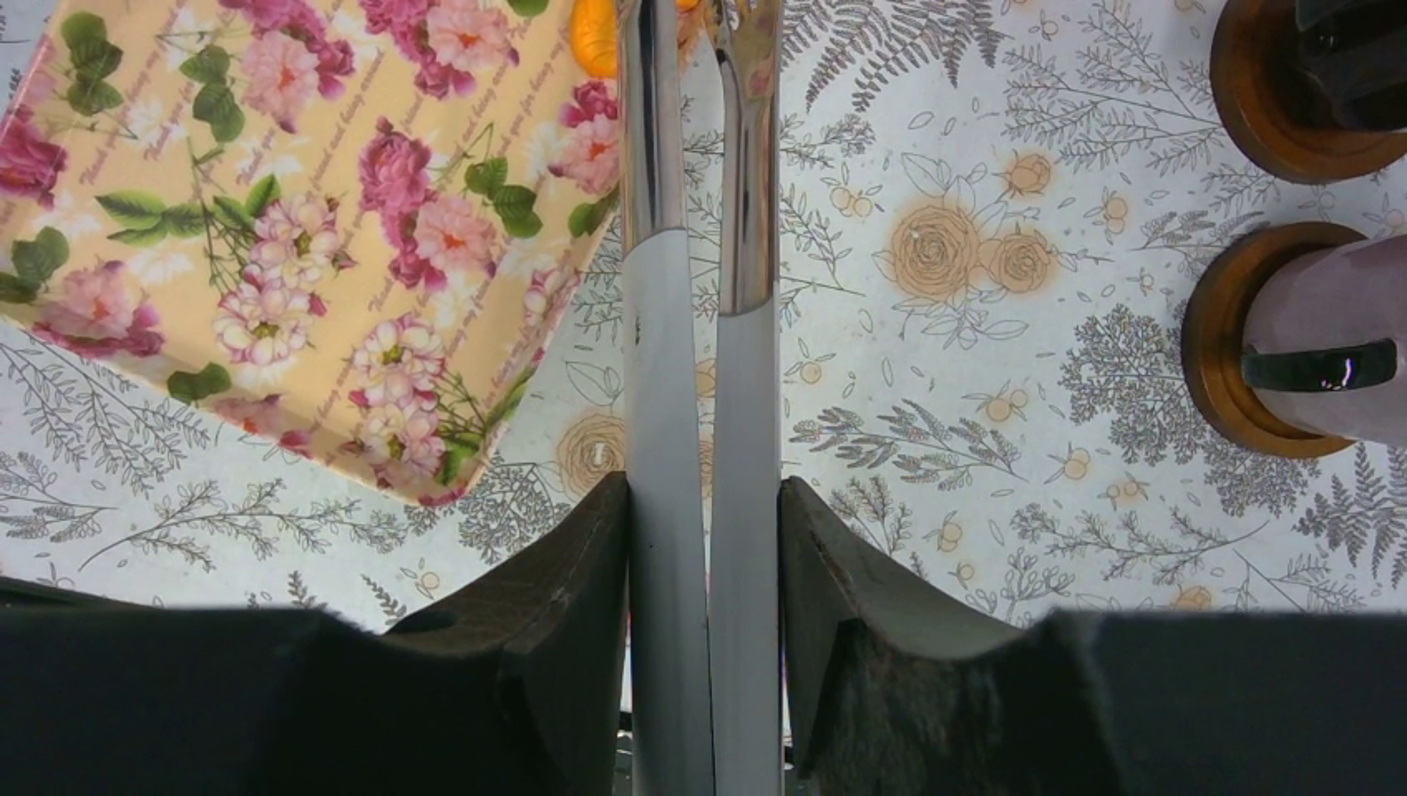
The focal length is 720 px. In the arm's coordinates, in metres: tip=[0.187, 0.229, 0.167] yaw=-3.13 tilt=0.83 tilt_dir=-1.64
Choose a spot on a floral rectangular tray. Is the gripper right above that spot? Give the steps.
Floral rectangular tray: pixel (301, 218)
Spot straight below the gripper: (706, 494)
Gap right in the picture ≈ -0.153 m
Gap up in the picture ≈ 0.089 m
Picture right, in the arm's axes = (cos(yaw), sin(yaw)) = (cos(-3.13), sin(-3.13)) = (-1.000, -0.012)
Picture up, in the arm's axes = (-sin(yaw), cos(yaw)) = (0.012, -1.000)
Move = gap right * picture right + gap up * picture up = -0.153 * (-1.000, -0.012) + 0.089 * (0.012, -1.000) = (0.154, -0.087) m
Target = tip + move = (0.187, 0.229) + (0.154, -0.087) = (0.341, 0.142) m
Length of the move = sqrt(0.154^2 + (-0.087)^2) = 0.177 m
Lined up (within 0.02 m)? 0.177 >= 0.02, so no
